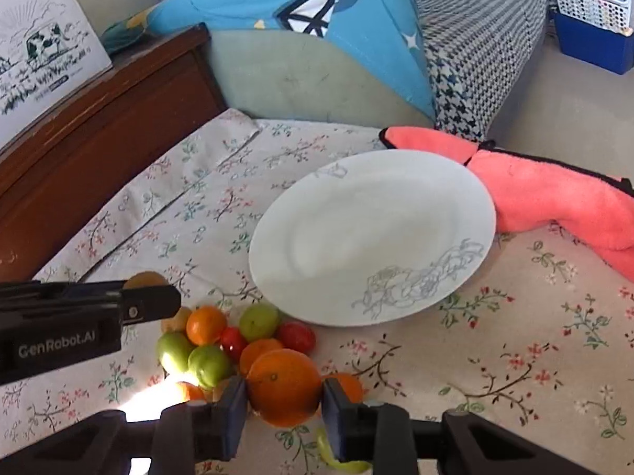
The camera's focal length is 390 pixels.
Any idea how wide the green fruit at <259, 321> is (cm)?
3 cm
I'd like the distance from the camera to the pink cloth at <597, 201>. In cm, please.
21 cm
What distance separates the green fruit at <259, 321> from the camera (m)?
0.26 m
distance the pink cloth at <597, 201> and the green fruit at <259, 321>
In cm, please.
26 cm
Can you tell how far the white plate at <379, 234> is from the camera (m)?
0.31 m
